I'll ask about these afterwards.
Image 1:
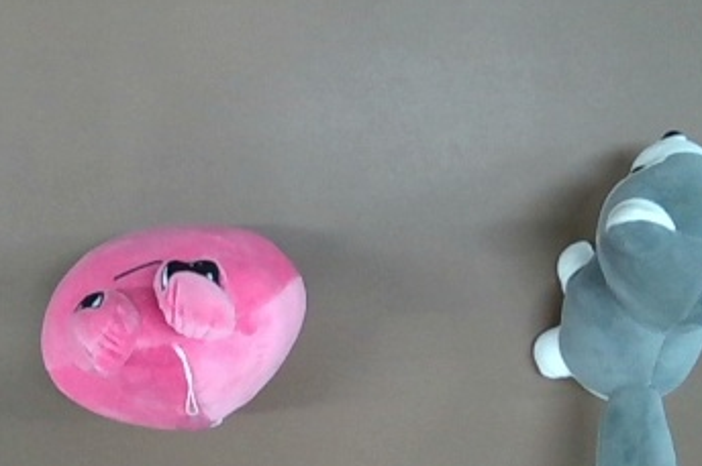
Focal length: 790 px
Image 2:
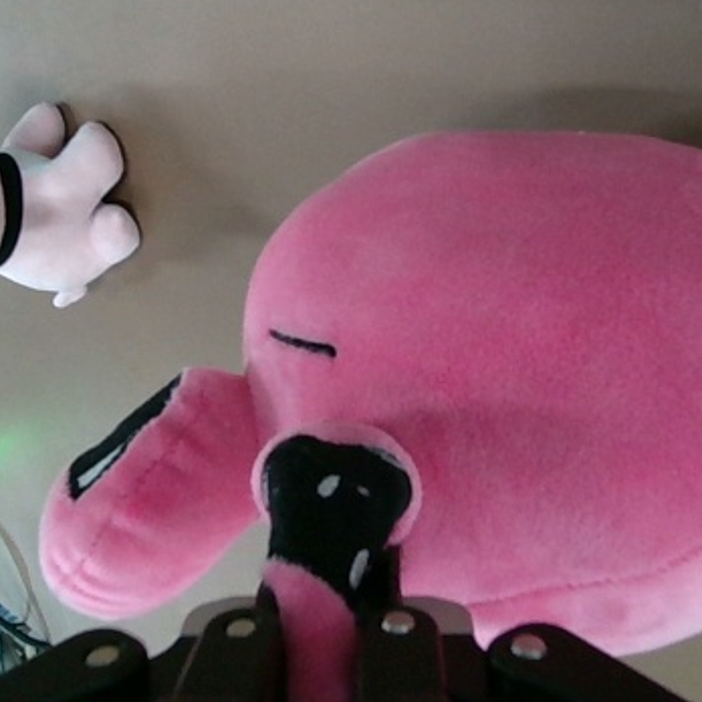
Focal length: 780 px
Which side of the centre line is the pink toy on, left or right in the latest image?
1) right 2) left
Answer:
1
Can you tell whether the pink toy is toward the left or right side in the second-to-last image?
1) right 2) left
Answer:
2
